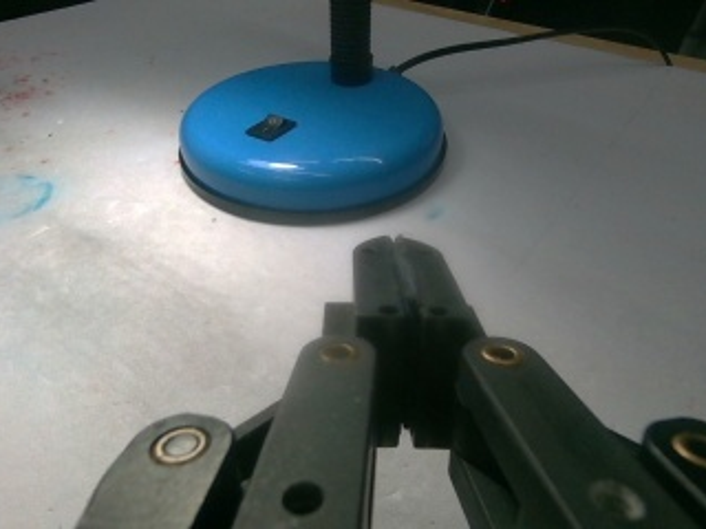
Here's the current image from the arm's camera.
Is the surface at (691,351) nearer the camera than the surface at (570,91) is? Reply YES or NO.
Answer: YES.
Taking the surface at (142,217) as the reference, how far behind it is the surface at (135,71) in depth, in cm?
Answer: 13.1
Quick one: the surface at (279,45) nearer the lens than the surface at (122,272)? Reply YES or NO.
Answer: NO.
